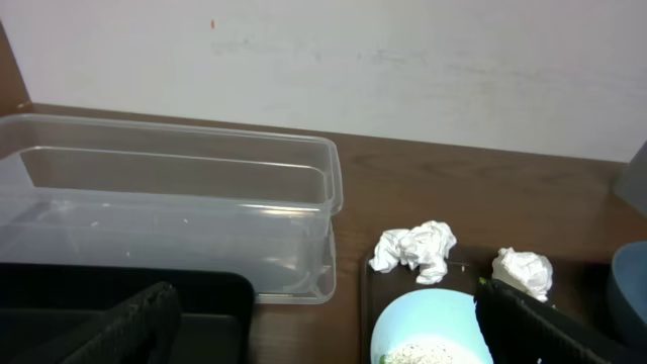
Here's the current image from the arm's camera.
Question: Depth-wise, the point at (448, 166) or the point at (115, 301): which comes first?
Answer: the point at (115, 301)

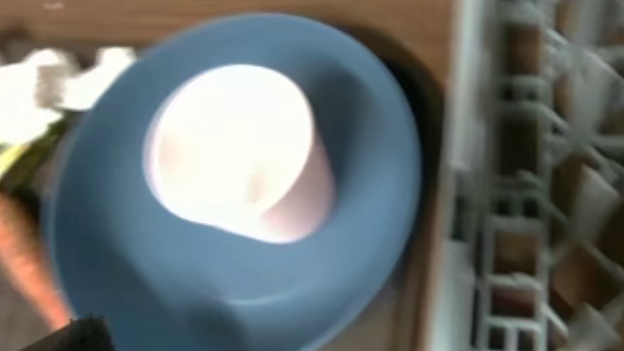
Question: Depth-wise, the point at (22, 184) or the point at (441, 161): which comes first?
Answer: the point at (441, 161)

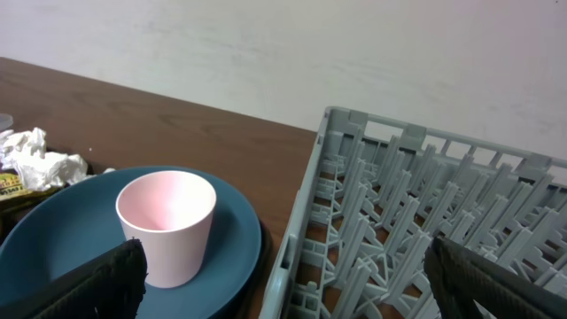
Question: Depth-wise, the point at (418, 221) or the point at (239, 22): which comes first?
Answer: the point at (418, 221)

